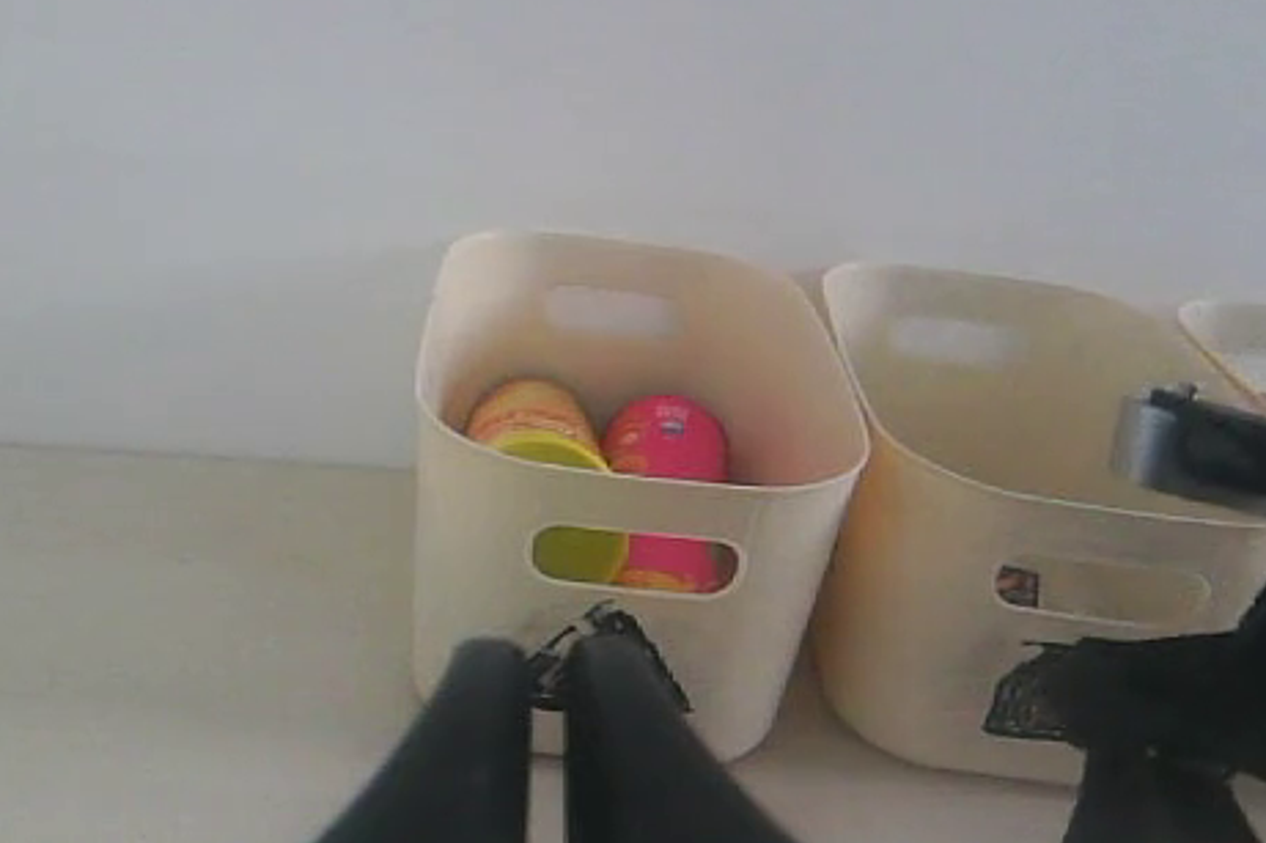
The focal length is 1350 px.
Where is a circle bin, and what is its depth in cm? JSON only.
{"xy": [622, 319], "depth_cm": 71.3}
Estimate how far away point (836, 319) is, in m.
0.640
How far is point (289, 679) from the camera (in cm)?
57.6
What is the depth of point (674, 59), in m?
0.646
